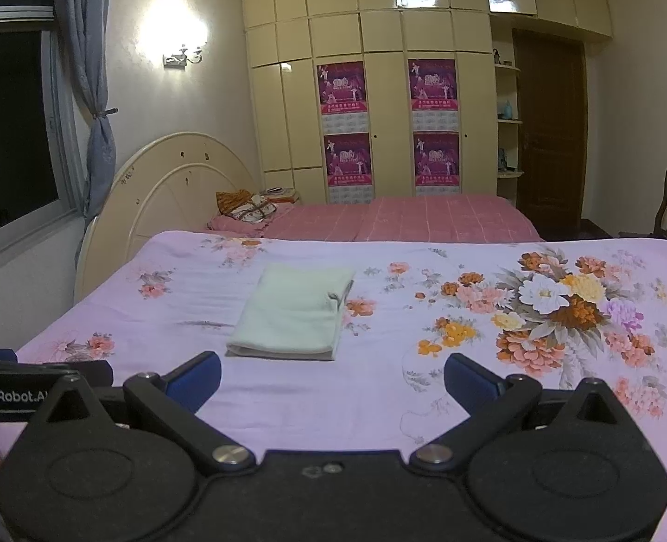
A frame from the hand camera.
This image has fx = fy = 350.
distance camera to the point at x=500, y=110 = 271 centimetres.
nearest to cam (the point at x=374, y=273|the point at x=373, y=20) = The point at x=374, y=273.
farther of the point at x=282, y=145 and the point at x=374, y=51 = The point at x=282, y=145.
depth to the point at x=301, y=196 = 300 centimetres.
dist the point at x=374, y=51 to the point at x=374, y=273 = 237 centimetres.
